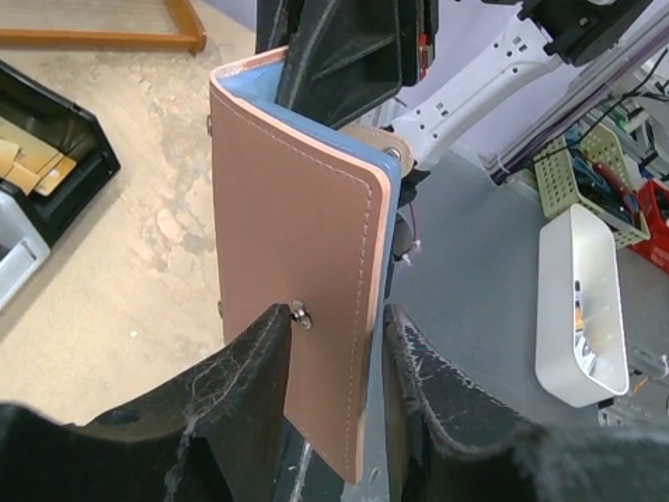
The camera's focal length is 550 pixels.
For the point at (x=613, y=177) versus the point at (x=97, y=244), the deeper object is the point at (x=613, y=177).
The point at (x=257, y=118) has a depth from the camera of 6.3 inches.
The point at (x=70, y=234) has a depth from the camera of 21.7 inches.
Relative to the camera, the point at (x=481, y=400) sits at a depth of 3.3 inches.
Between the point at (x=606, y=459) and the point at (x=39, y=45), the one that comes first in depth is the point at (x=606, y=459).
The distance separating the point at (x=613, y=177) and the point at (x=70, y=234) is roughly 35.5 inches.
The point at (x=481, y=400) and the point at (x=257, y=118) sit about 4.2 inches from each other.
